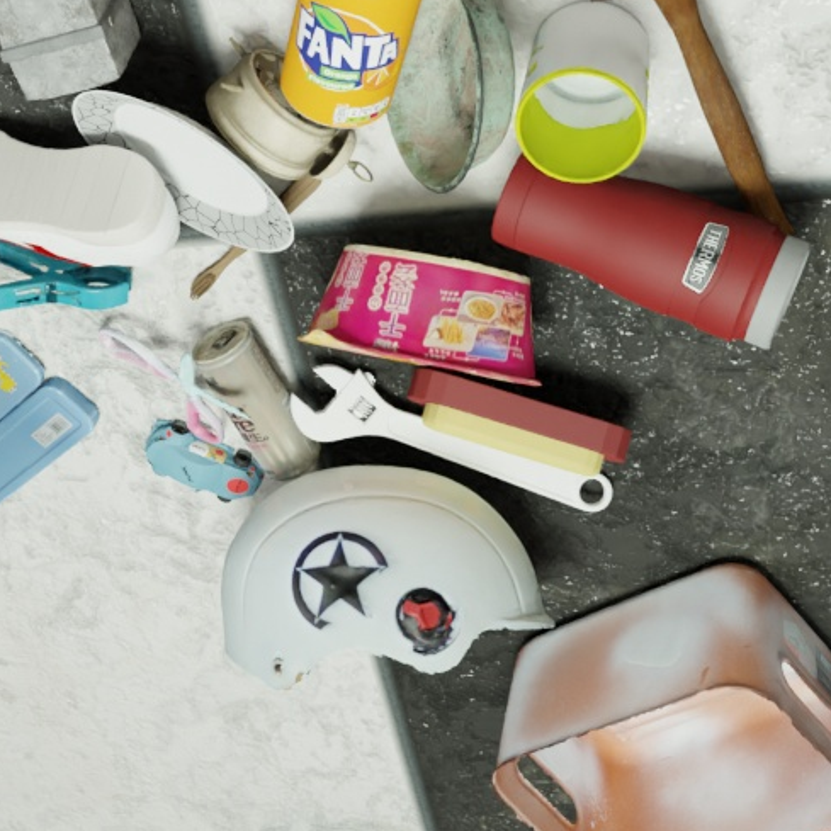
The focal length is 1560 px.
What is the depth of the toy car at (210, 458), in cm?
136.0
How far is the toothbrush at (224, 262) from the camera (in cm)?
121.6
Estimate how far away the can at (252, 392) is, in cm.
128.5
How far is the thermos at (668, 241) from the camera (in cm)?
108.1
